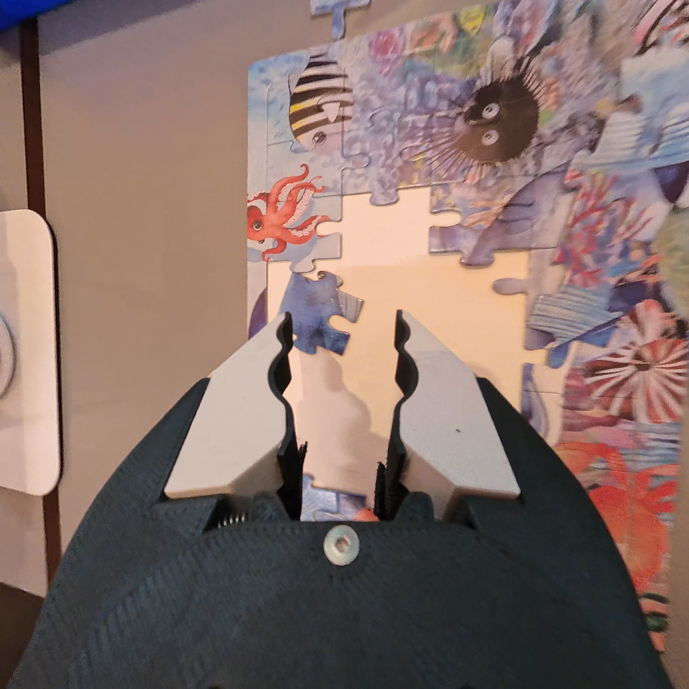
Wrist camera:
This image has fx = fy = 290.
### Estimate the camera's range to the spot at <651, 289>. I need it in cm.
Approx. 12.7 cm

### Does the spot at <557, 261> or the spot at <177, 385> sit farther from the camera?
The spot at <177, 385>

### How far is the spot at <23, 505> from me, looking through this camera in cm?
Approx. 24.6 cm

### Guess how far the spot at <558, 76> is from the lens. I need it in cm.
Approx. 13.2 cm

